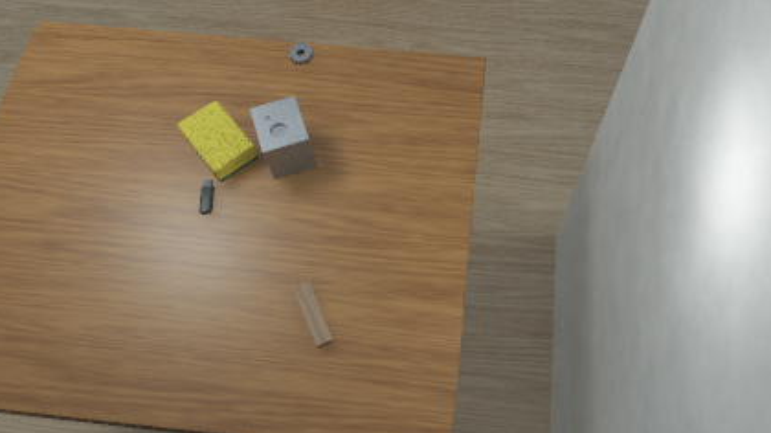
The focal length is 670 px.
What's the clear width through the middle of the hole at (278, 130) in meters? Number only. 0.025
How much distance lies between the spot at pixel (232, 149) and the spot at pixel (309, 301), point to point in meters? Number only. 0.260
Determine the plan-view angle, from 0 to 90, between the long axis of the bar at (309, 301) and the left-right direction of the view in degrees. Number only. 67
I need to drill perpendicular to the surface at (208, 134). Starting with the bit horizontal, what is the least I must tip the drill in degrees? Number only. 90
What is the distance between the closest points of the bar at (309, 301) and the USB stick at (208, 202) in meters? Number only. 0.176
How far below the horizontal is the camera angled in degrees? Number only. 64
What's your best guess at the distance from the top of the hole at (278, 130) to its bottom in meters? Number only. 0.006
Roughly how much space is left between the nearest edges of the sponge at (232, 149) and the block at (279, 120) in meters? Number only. 0.012
